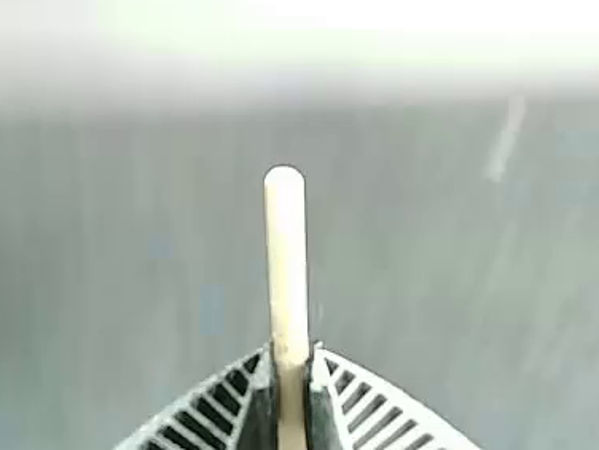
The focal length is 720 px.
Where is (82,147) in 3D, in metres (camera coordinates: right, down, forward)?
(-0.125, -0.044, 0.422)

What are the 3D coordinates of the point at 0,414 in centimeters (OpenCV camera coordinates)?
(-14.8, 9.4, 35.9)

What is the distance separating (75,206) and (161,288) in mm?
72

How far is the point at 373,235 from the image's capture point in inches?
15.05

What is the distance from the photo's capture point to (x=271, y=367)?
0.435 ft

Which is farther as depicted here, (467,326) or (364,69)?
(364,69)

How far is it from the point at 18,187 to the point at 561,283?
0.987ft

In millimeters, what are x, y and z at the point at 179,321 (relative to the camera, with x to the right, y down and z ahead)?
(-62, 50, 371)

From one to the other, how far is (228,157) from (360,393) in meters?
0.301

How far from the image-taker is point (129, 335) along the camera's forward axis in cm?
37.0

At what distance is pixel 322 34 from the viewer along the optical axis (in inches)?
15.57

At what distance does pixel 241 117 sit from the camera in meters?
0.421

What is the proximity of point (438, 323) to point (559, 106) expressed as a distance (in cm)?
14.7

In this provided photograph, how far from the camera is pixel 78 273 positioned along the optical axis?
15.28 inches

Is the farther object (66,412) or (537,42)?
(537,42)

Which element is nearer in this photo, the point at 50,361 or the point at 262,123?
the point at 50,361

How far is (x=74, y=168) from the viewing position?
41.6cm

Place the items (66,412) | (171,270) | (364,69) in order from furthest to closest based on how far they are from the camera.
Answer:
(364,69)
(171,270)
(66,412)

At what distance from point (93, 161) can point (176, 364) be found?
0.132 metres

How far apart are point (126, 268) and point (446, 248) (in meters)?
0.170

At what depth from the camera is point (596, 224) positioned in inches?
14.73

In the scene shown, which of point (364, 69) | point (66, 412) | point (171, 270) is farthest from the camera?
point (364, 69)

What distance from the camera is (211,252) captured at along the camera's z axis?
0.387 metres
